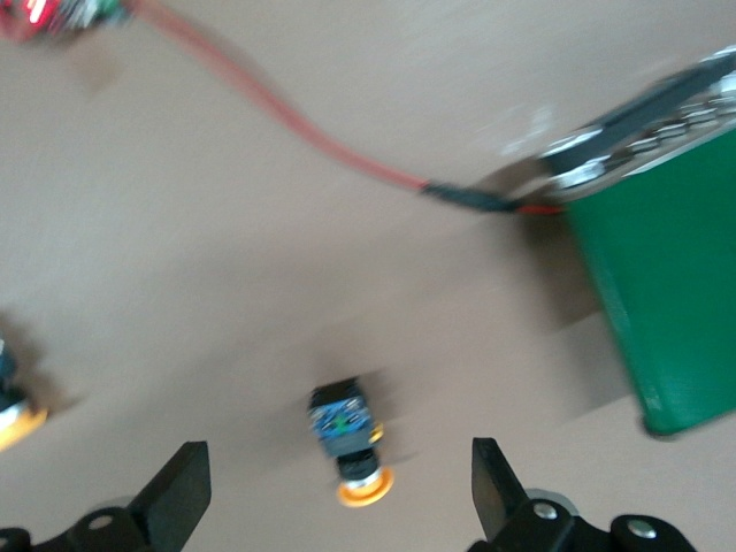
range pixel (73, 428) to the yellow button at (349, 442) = 19.4 centimetres
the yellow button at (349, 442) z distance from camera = 28.8 centimetres
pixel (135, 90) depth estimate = 25.2 centimetres
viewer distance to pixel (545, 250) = 28.8 centimetres
